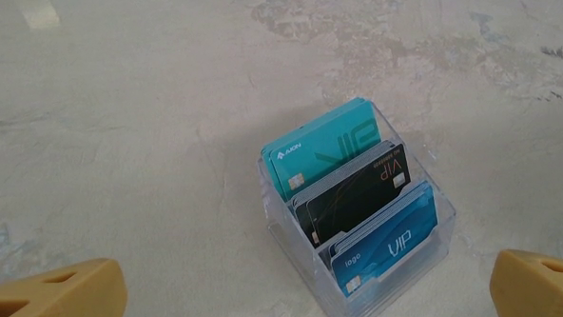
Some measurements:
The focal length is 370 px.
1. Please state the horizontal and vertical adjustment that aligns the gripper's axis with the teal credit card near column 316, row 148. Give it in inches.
The alignment correction needed for the teal credit card near column 316, row 148 in the gripper's frame is 0.3 inches right and 1.9 inches down.
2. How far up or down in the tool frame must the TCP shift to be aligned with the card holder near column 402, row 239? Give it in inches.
The up/down offset of the card holder near column 402, row 239 from the tool axis, in gripper coordinates, is 4.0 inches down.
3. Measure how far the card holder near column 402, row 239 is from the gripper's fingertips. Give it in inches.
The straight-line distance between the gripper tips and the card holder near column 402, row 239 is 6.9 inches.
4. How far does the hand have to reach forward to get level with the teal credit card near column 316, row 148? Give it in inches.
The fingertips would draw even with the teal credit card near column 316, row 148 after a forward move of 6.0 inches.
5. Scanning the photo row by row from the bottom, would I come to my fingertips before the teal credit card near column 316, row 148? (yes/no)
Yes.
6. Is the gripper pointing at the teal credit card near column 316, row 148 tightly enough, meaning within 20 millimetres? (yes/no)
No.
